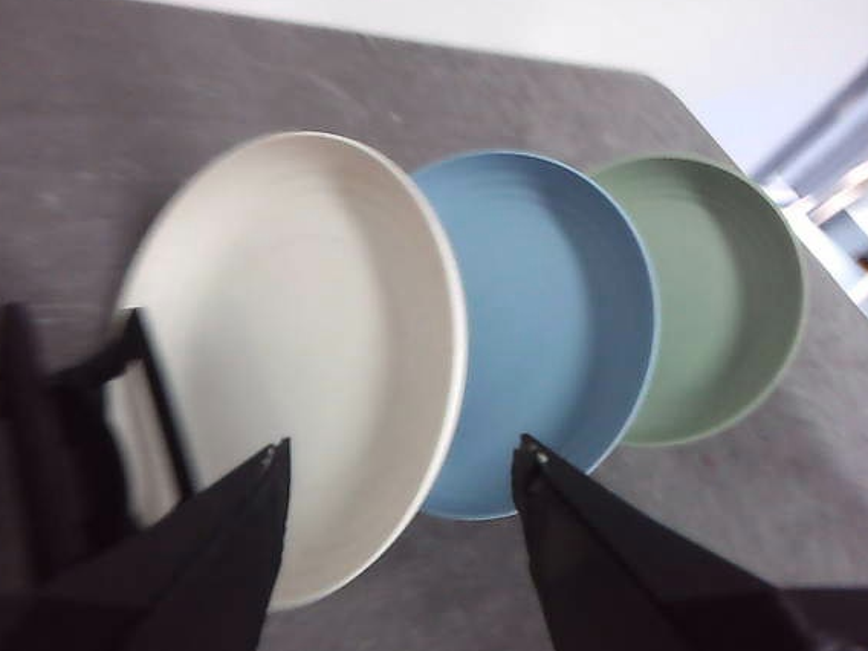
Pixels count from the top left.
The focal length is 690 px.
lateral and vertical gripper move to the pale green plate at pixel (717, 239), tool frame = right 20.8cm, down 4.0cm
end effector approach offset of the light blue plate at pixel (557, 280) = 24.6cm
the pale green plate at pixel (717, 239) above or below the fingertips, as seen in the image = above
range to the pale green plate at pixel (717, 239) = 46.5cm
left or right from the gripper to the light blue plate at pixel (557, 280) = right
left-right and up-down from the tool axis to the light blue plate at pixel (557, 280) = right 8.3cm, down 4.0cm
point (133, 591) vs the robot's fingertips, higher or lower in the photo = lower
